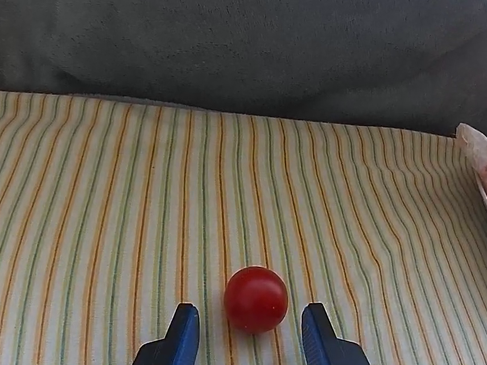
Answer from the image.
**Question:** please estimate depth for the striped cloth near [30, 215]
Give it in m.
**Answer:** About 0.138 metres

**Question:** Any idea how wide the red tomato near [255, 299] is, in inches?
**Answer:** About 0.9 inches

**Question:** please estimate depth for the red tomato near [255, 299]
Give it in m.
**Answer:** About 0.121 metres

